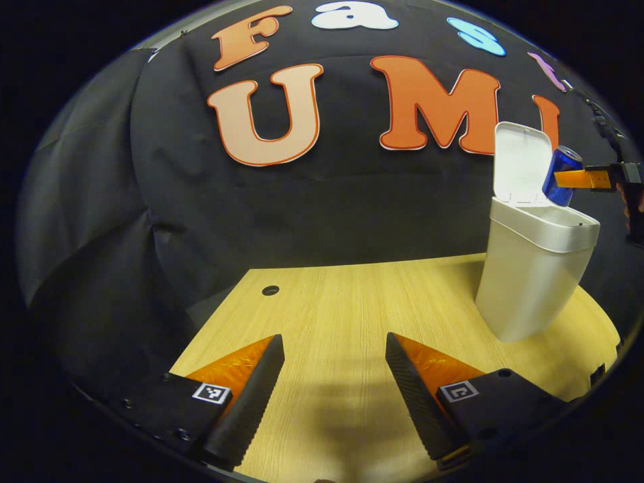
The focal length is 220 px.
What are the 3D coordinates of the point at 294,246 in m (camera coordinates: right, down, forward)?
(-0.078, 0.016, 0.597)

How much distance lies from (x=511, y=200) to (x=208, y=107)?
75.2 centimetres

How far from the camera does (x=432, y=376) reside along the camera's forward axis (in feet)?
0.261

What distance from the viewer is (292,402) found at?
258mm

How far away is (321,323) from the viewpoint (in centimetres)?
44.1

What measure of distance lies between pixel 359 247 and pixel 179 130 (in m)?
0.631

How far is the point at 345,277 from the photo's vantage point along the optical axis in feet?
1.945

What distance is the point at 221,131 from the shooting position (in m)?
0.428

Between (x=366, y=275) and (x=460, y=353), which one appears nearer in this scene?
(x=460, y=353)

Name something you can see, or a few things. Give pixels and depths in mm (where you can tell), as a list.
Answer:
- tabletop (341, 308): 480 mm
- bin (533, 268)

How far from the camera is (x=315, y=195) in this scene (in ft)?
1.682

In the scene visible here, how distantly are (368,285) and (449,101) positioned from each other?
0.581m

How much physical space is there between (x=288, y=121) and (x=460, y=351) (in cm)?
65.4

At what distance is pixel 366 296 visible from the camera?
50.7 cm

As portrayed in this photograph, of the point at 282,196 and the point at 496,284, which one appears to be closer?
the point at 496,284

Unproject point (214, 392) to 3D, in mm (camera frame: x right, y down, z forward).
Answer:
(-49, 74, 63)

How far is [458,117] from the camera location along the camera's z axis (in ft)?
1.172

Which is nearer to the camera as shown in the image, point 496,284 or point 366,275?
point 496,284
